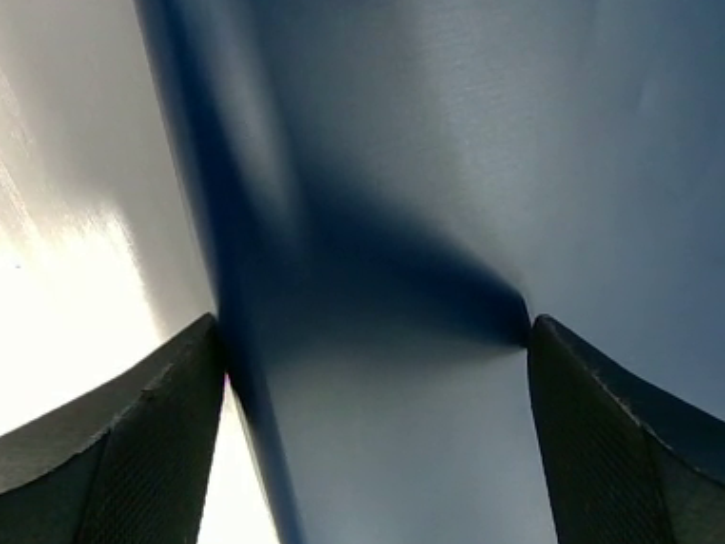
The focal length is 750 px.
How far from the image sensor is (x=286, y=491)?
145mm

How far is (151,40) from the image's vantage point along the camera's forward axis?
10.4 cm

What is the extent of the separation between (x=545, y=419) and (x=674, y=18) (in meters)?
0.076

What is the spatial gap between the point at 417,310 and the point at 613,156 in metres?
0.047

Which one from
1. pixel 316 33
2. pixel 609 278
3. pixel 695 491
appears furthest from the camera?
pixel 609 278

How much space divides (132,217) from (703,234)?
12.8 centimetres

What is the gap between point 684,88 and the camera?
0.455 feet

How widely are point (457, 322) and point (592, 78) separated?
51 millimetres

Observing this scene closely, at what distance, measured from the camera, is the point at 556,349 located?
0.124m

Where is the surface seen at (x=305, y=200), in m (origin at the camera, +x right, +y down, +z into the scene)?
(-0.009, -0.011, 0.118)

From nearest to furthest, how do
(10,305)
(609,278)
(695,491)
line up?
(695,491), (609,278), (10,305)

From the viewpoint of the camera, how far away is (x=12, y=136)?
155mm

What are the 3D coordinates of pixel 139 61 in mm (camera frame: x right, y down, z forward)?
(-47, -45, 159)

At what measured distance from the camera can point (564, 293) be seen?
0.489ft

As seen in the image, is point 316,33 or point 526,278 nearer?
point 316,33

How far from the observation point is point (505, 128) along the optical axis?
0.415 ft

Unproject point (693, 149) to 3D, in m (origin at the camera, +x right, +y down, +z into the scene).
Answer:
(0.066, -0.025, 0.146)

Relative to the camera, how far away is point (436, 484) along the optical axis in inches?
6.22

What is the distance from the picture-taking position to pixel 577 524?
4.37 inches

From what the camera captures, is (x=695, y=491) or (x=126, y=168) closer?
(x=695, y=491)

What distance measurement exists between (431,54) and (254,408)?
69 mm

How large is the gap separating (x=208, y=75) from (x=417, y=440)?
0.274ft

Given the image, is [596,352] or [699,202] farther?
[699,202]
